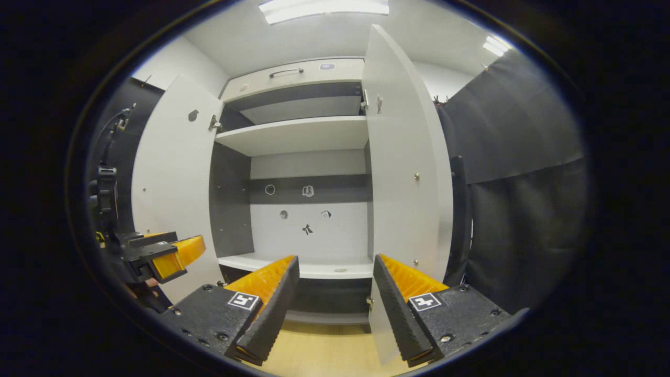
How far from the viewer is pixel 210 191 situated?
1.295 ft

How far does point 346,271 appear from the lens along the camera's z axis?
0.392m

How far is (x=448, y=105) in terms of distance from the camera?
0.824 metres

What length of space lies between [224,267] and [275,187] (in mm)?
386

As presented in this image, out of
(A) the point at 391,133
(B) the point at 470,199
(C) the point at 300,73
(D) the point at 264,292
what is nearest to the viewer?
(D) the point at 264,292

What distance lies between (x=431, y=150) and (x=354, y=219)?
19.53 inches

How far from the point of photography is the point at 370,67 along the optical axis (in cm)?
24.5

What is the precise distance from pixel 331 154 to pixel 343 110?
0.192 m

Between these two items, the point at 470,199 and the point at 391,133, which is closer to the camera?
the point at 391,133

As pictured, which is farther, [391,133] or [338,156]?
[338,156]

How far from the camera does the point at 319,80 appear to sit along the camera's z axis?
36.5 centimetres

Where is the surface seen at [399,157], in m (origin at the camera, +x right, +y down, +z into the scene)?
(0.076, -0.047, 0.185)

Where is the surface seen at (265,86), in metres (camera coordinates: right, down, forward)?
(-0.210, -0.356, 0.370)

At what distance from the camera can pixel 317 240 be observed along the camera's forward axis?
1.950 feet

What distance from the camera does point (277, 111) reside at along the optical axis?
518 mm

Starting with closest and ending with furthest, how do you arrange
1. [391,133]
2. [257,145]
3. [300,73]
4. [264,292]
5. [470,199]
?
[264,292] < [391,133] < [300,73] < [257,145] < [470,199]

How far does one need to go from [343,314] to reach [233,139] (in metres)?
0.742

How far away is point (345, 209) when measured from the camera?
1.936 feet

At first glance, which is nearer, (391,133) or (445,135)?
(391,133)

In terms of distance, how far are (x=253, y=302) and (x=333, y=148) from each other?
0.573 meters

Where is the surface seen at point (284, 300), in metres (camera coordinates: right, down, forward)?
(-0.035, 0.084, 0.088)

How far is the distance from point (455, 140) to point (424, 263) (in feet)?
3.476

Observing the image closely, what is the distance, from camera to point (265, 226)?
61.3 cm
